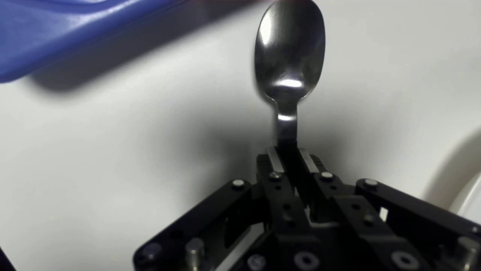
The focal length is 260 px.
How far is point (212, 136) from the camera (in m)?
0.171
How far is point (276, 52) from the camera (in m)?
0.155
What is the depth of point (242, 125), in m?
0.174
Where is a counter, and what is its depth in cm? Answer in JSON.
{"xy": [131, 151], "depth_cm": 16.1}
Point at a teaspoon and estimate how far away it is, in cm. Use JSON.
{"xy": [290, 48], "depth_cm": 15.5}
